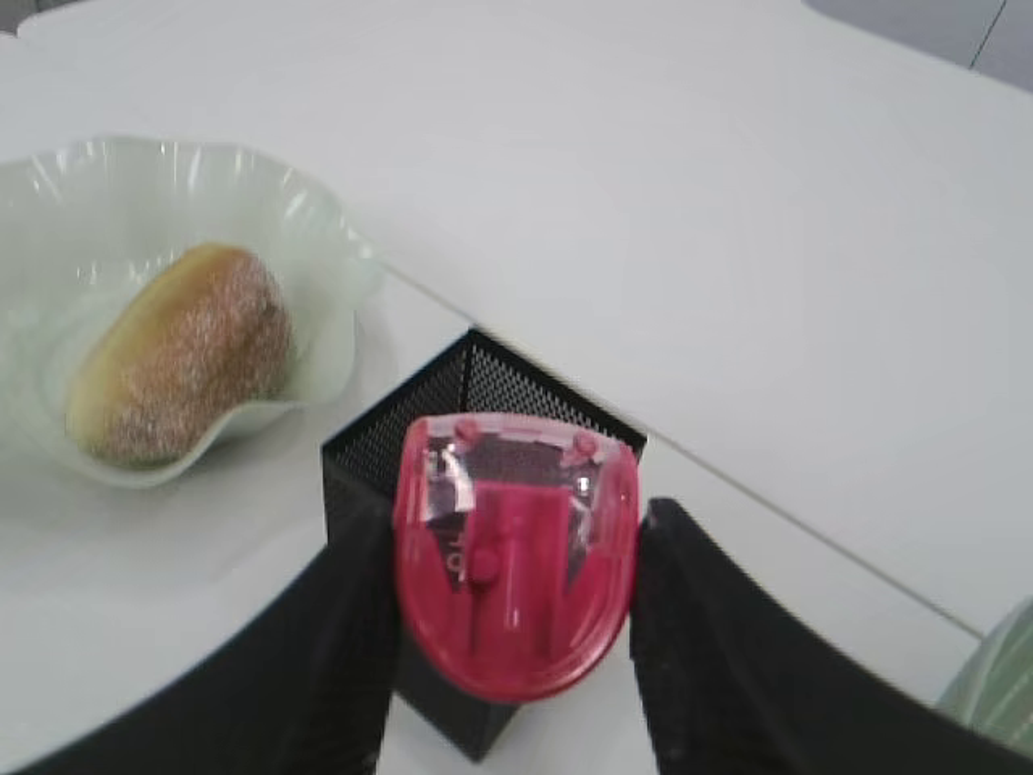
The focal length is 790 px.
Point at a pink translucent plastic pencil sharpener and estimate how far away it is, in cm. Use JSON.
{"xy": [512, 565], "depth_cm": 11.1}
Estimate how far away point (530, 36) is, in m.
0.708
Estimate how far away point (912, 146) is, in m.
0.624
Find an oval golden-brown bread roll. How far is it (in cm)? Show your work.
Location: (183, 351)
Edges: (82, 447), (275, 286)
Apparent size = sqrt((275 - 82)**2 + (447 - 286)**2) = 251 px
Real size ~ 10.4 cm
Distance from the camera = focal length * real size / apparent size = 790 * 10.4 / 251 = 32.7 cm
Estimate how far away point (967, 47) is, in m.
0.792
